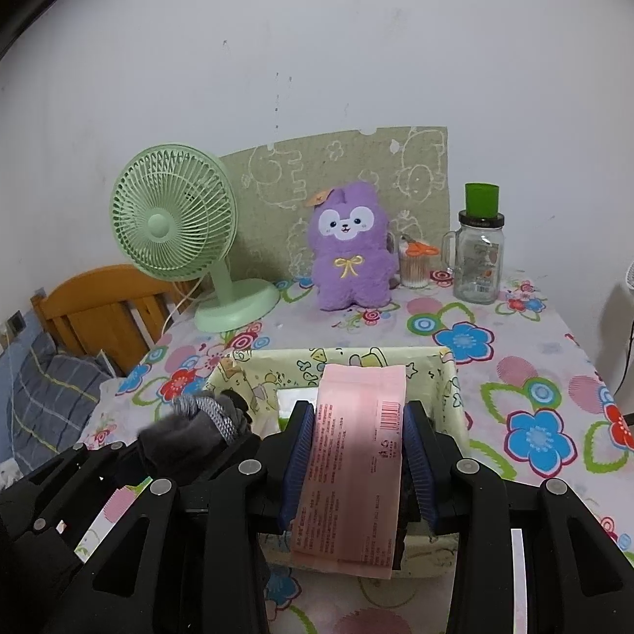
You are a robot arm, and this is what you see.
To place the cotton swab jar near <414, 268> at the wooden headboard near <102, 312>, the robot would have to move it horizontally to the left in the image.
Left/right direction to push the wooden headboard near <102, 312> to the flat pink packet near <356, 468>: right.
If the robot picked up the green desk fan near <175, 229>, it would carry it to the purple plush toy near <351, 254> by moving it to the right in the frame.
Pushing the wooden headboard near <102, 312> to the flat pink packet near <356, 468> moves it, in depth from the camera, closer
